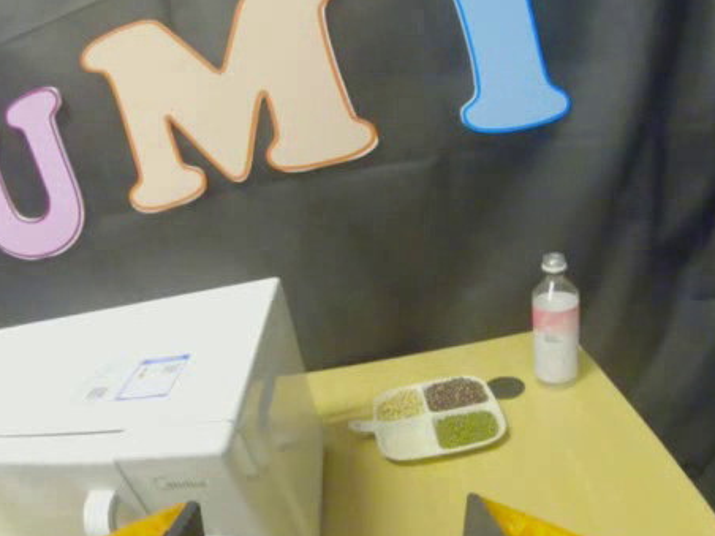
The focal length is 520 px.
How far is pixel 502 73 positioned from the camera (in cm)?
63.6

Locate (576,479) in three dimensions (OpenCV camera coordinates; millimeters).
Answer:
(235, 246, 452)

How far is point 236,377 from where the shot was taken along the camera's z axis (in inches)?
13.54

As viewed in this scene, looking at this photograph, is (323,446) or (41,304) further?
(41,304)

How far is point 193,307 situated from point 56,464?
0.252 meters

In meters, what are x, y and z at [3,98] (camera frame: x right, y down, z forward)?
(-0.580, -0.336, 0.649)

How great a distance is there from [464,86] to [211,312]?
0.473m

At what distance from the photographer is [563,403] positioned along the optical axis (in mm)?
582

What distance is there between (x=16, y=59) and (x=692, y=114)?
1098 mm

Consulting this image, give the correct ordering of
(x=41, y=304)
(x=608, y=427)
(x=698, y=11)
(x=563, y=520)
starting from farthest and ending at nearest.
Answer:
(x=41, y=304), (x=698, y=11), (x=608, y=427), (x=563, y=520)

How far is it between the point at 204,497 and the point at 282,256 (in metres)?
0.486

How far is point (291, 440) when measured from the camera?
430mm

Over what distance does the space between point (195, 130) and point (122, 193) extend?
163 mm

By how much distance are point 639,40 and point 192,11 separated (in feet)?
2.134

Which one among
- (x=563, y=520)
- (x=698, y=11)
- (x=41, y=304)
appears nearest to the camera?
(x=563, y=520)

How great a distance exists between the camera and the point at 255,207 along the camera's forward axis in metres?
0.702

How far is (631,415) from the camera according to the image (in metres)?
0.523

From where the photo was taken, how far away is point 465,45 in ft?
2.043

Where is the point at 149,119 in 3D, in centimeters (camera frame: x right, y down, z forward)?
(-29.1, -24.5, 64.9)

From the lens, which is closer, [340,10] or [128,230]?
[340,10]

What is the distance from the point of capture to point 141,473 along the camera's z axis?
0.889ft

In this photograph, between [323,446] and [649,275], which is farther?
[649,275]

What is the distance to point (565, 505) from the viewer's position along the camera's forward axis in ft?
1.382
